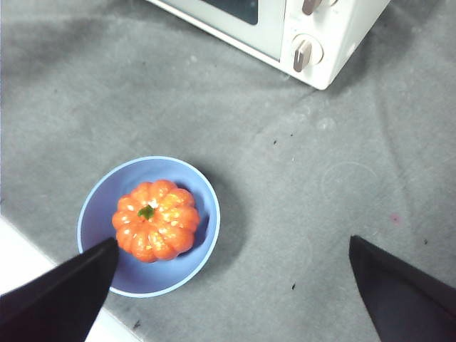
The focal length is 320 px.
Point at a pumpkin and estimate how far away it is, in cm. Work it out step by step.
Pixel: (155, 219)
Endpoints: (116, 232), (196, 210)
Size in the image = √((196 - 116)² + (232 - 210)²) = 83 px
True size ≈ 7.7 cm
Distance = focal length · true size / size in the image = 320 · 7.7 / 83 = 29.7 cm
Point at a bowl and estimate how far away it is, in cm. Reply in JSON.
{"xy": [138, 279], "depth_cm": 30.7}
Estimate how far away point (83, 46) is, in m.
0.463
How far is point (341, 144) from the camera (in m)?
0.385
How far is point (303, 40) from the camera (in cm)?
33.1
